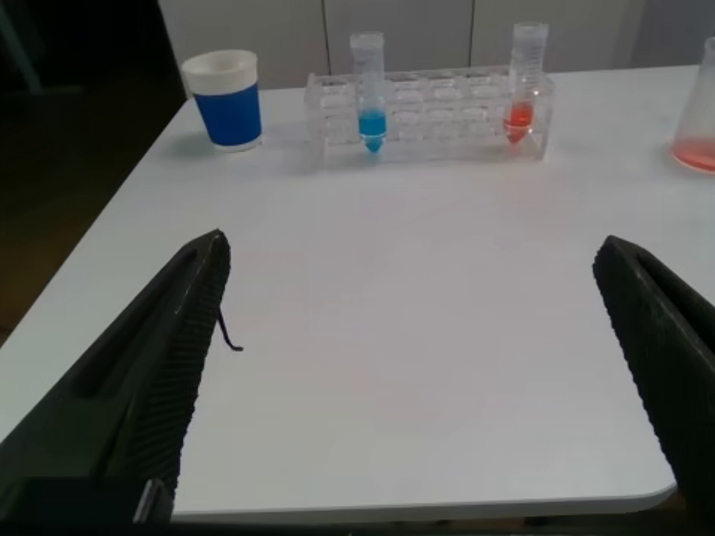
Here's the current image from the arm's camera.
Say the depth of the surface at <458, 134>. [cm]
48.0 cm.
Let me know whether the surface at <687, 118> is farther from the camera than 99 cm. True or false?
False.
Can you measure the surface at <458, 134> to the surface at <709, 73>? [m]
roughly 0.221 m
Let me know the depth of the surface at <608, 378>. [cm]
About 28.7 cm.
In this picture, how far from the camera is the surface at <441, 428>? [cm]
I'd say 27.2 cm.
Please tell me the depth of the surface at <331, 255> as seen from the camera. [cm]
39.3 cm from the camera.
